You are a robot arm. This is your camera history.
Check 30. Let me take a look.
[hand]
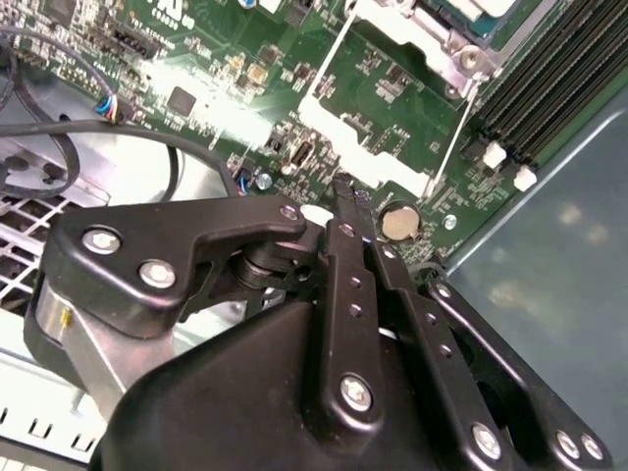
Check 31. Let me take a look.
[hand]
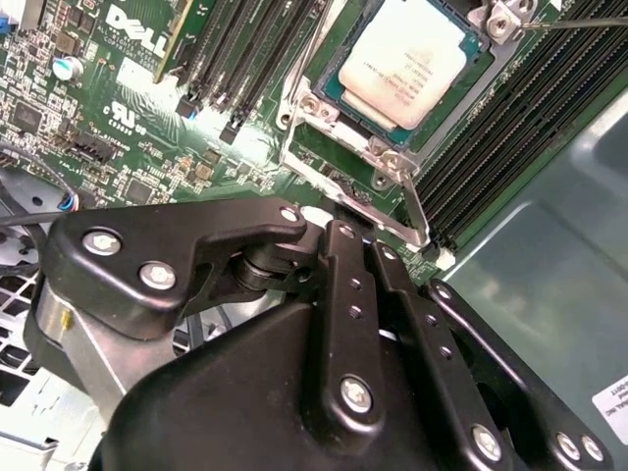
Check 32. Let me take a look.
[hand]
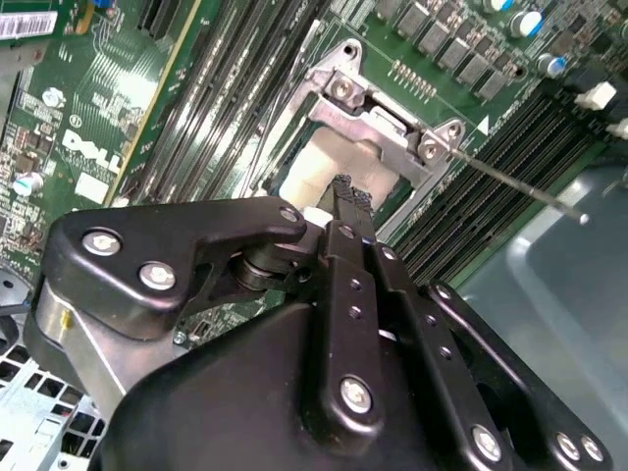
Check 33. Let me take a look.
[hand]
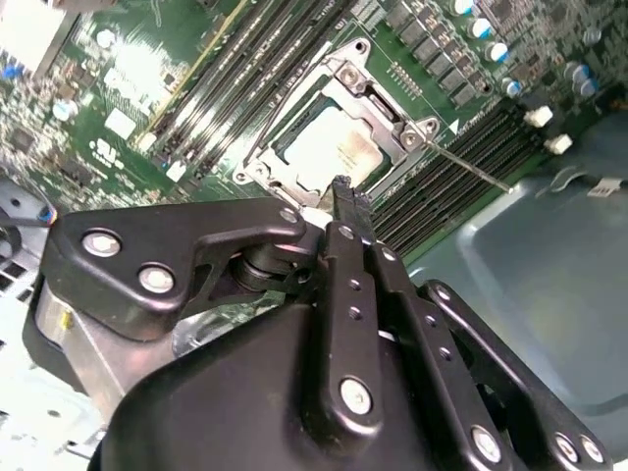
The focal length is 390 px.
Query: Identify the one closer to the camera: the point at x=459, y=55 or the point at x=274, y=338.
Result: point at x=274, y=338
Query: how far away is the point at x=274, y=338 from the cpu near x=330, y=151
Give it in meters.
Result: 0.15
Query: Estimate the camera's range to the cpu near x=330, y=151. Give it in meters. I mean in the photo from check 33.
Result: 0.21
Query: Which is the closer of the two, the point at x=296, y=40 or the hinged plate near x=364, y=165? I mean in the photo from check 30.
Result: hinged plate near x=364, y=165
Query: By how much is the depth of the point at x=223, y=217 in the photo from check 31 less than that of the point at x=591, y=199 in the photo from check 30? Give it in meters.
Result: 0.07
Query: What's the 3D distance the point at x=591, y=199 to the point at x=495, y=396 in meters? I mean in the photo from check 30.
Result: 0.11
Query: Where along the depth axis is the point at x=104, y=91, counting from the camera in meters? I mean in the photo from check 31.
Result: 0.17
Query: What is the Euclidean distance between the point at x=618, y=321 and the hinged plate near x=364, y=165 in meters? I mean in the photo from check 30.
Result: 0.17
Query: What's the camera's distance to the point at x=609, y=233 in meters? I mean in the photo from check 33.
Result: 0.17
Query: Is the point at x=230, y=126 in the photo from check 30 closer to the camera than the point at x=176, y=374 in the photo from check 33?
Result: No.
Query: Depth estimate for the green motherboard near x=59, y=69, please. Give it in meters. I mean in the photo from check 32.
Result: 0.16
